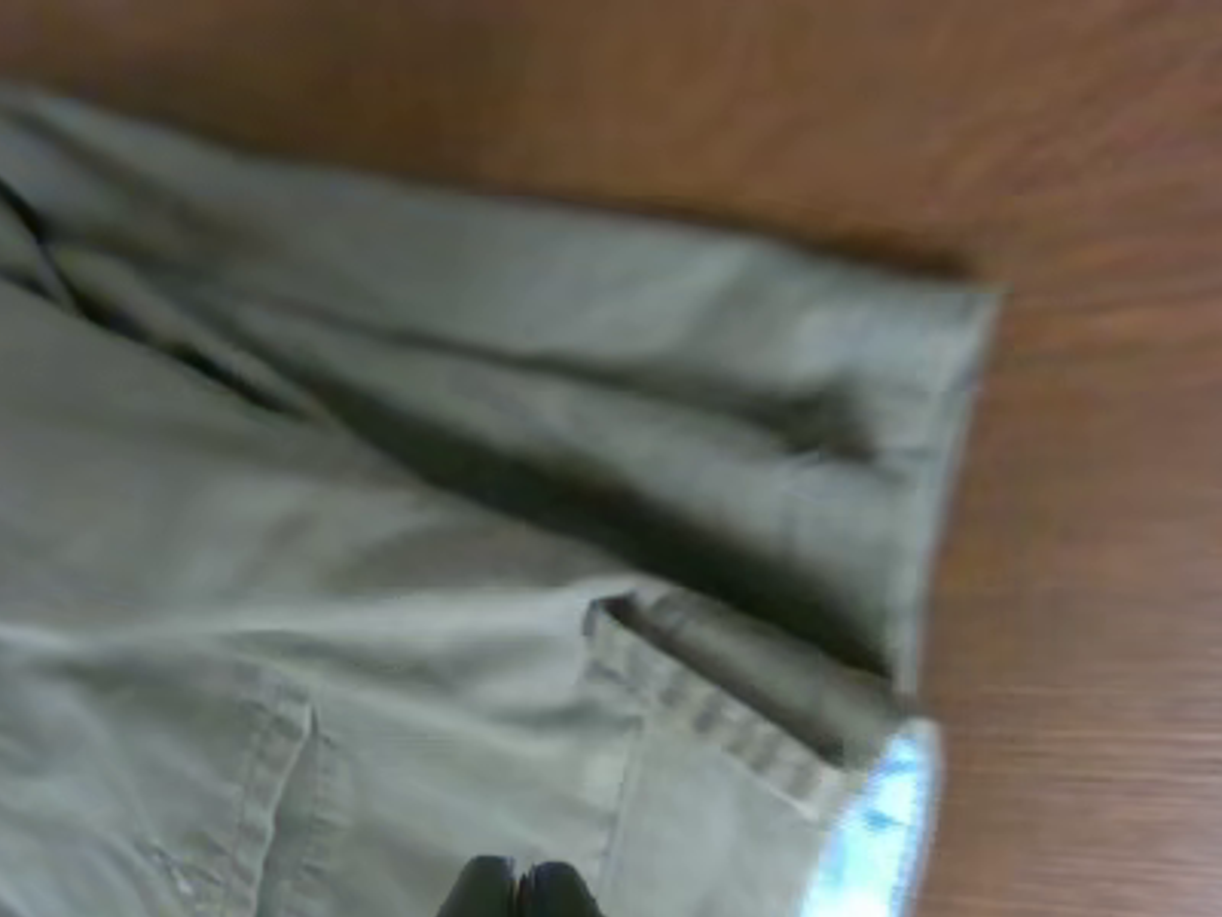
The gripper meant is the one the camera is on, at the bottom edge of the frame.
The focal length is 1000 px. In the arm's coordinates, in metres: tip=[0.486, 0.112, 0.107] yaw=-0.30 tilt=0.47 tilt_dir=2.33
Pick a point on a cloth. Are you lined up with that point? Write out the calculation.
Cloth: at (380, 499)
Spot straight below the gripper: (737, 637)
Offset right in the picture ≈ -0.078 m
Offset up in the picture ≈ 0.020 m
Picture right, in the arm's axes = (cos(yaw), sin(yaw)) = (cos(-0.30), sin(-0.30)) = (0.955, -0.296)
Picture up, in the arm's axes = (-sin(yaw), cos(yaw)) = (0.296, 0.955)
Move = offset right × picture right + offset up × picture up = -0.078 × (0.955, -0.296) + 0.020 × (0.296, 0.955) = (-0.069, 0.042) m
New position = tip + move = (0.486, 0.112) + (-0.069, 0.042) = (0.417, 0.154) m
Length of the move = √((-0.069)² + 0.042²) = 0.081 m
Lined up (within 0.02 m)? 0.081 ≥ 0.02, so no
